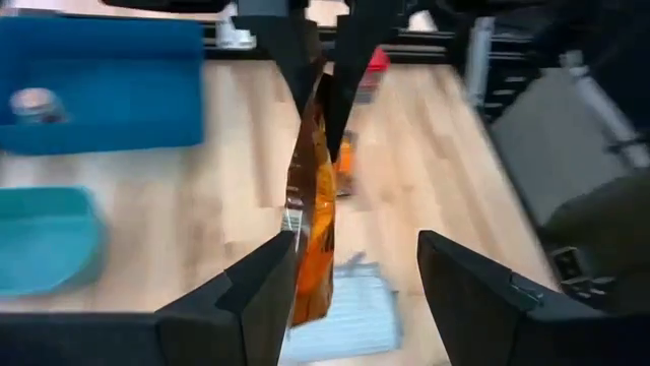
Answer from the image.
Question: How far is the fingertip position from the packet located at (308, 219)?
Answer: 4.0 centimetres.

